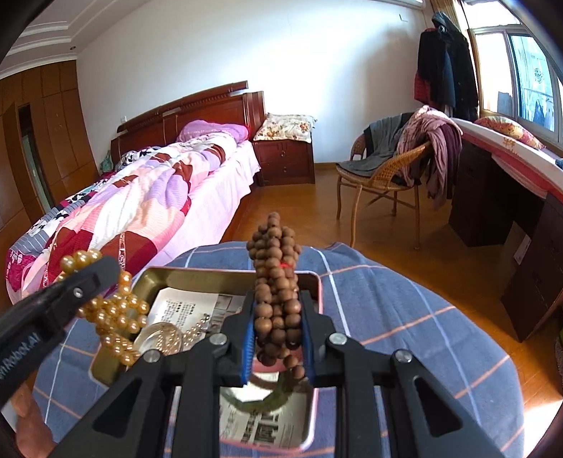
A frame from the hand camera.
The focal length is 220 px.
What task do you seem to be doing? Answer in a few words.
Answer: Moving beaded jewellery at a tray
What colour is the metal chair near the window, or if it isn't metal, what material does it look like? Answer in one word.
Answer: Wicker
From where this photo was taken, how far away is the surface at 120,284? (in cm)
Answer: 11.5 centimetres.
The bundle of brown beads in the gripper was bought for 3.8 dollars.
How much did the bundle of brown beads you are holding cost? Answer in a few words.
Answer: 3.8 dollars
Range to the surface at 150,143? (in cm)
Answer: 205.3 centimetres.
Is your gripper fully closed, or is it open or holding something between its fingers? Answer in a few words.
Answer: Holding something between its fingers
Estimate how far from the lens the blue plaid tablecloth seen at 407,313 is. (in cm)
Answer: 18.0 centimetres.
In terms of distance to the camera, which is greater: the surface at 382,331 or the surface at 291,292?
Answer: The surface at 382,331.
